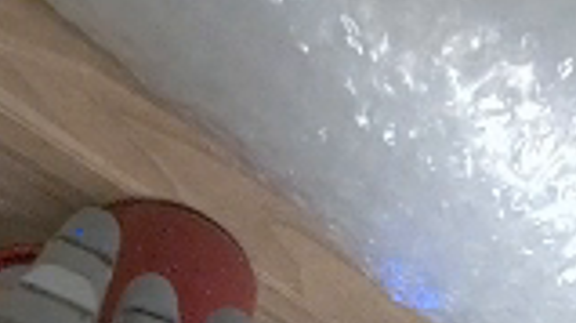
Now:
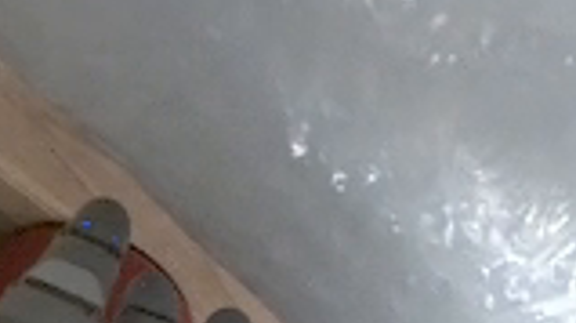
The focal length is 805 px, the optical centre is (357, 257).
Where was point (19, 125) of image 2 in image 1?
[100, 120]
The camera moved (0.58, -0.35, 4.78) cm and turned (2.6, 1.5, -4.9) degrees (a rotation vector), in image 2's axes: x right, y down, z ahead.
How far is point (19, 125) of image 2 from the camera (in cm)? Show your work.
In image 1: (100, 120)
Lens distortion: small, but non-square pixels can throw off triangulation
Depth by eye ≈ 25.3 cm
